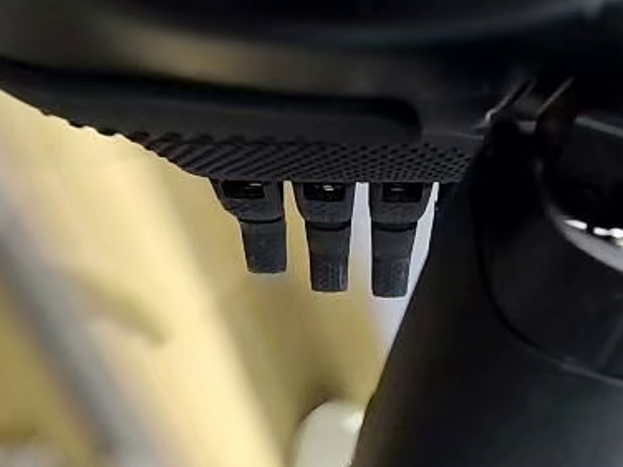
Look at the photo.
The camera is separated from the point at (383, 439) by 7cm.
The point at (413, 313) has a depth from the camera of 6cm.
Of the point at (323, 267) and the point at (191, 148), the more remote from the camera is the point at (323, 267).
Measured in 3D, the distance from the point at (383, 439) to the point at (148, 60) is 6cm.
